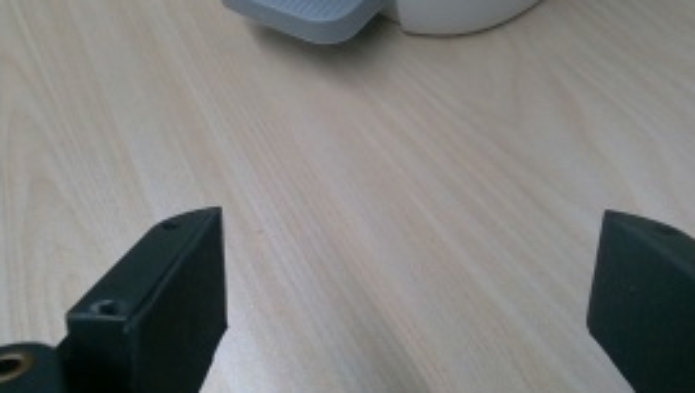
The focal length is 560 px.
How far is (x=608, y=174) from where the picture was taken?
183 mm

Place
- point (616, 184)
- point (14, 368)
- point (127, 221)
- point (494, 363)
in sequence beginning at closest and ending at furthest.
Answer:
point (14, 368), point (494, 363), point (616, 184), point (127, 221)

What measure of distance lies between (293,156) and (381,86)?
4.4 cm

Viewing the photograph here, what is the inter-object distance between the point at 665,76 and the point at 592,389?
117 mm

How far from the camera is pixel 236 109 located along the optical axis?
224 mm

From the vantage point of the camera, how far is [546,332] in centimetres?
16.0

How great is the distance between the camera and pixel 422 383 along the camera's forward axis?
6.20 inches

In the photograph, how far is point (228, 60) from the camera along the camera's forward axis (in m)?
0.239

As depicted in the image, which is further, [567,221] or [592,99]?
[592,99]

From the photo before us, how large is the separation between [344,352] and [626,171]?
0.355ft

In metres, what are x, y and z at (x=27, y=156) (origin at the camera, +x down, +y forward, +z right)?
(-0.016, 0.228, -0.130)

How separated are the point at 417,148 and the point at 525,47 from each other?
0.203ft

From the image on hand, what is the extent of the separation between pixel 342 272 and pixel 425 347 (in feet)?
0.116

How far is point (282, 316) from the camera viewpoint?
175 mm

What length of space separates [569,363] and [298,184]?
0.104 m

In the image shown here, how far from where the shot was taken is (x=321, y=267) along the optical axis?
18.2 cm

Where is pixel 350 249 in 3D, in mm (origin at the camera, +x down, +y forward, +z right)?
(17, 184, 1)

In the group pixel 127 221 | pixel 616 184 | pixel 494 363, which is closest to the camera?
pixel 494 363

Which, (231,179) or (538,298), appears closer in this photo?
(538,298)

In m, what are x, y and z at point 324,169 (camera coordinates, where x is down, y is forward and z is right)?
(-0.010, 0.202, -0.008)

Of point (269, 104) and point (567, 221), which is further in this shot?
point (269, 104)

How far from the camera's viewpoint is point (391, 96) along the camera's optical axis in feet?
0.703

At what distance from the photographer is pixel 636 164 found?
18.3cm
